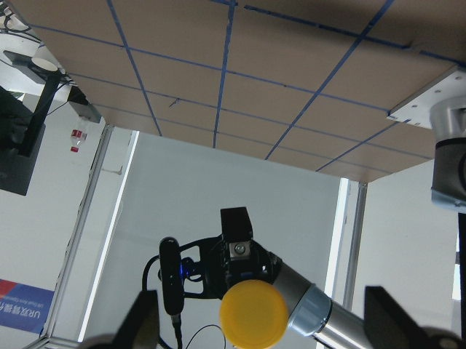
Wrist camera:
The yellow button sits 12.0 in from the camera.
Measured in the wrist cam image, the yellow button's vertical distance from the end effector's aim line is 3.1 in down.
